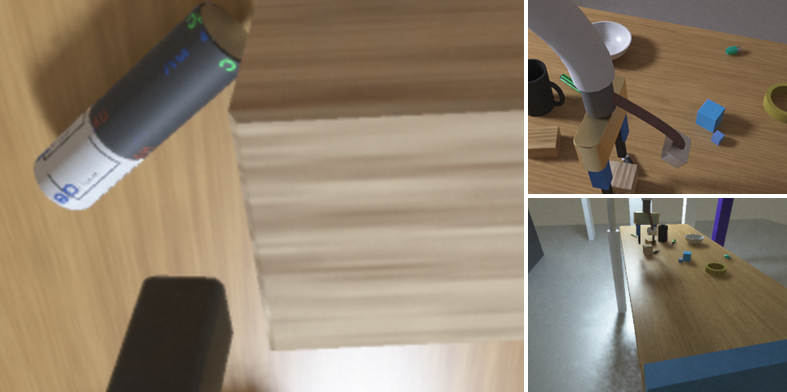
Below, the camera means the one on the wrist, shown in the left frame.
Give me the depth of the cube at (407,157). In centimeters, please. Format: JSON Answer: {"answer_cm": 10.2}
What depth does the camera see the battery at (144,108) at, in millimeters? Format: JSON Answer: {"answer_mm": 142}
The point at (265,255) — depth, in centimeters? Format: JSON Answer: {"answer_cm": 11.6}
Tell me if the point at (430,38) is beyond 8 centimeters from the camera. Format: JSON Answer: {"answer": true}
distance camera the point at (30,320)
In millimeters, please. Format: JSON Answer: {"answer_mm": 203}
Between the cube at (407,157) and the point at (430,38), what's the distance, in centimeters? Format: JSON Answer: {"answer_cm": 2.2}
